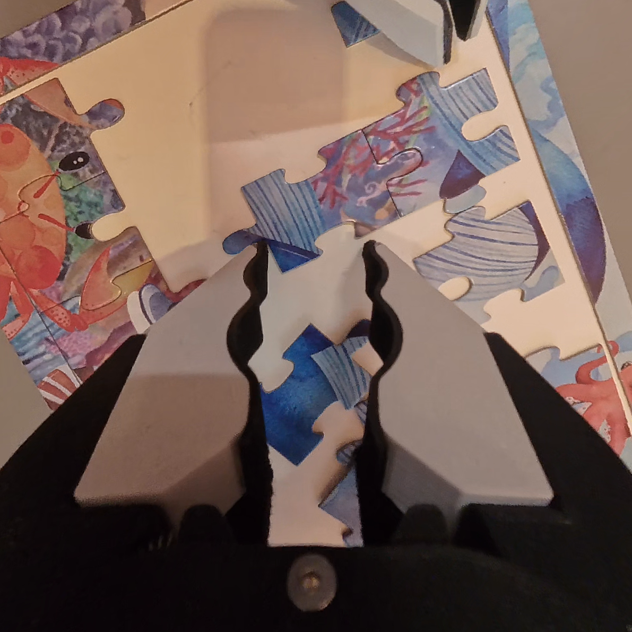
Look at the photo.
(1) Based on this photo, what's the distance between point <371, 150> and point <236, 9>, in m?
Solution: Somewhere around 0.065 meters.
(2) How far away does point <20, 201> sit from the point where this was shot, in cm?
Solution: 15.0 centimeters, roughly.
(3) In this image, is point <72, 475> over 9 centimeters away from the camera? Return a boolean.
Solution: False
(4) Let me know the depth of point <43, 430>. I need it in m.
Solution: About 0.073 meters.
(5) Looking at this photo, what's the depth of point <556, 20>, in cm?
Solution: It's 13.9 centimeters away.
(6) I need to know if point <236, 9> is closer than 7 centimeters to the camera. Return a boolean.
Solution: False
